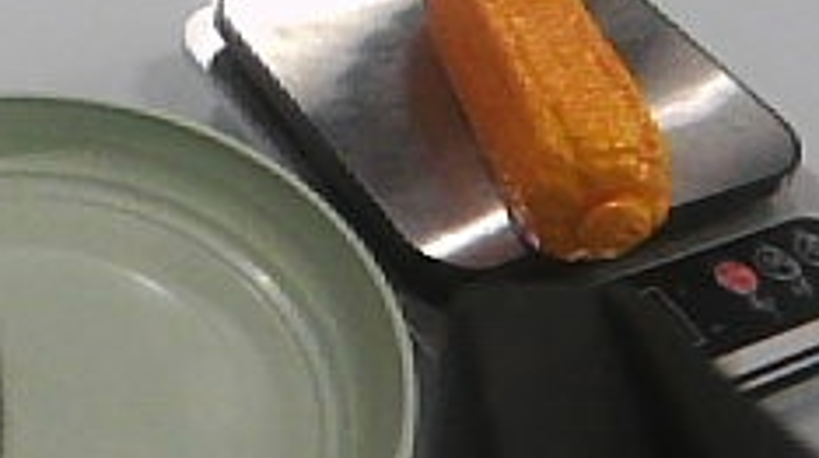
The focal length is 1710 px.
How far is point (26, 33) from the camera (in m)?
0.573
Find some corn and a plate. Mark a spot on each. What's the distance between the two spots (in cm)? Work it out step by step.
Corn: at (561, 120), depth ≈ 44.2 cm
Plate: at (204, 344), depth ≈ 45.9 cm
Gap in the image plane ≈ 11.1 cm
Depth gap = 45.9 − 44.2 = 1.7 cm
Total distance = √(gap in the image plane² + depth gap²) = √(11.1² + 1.7²) = 11.2 cm
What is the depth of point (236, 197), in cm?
48.7
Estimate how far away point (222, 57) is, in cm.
52.8
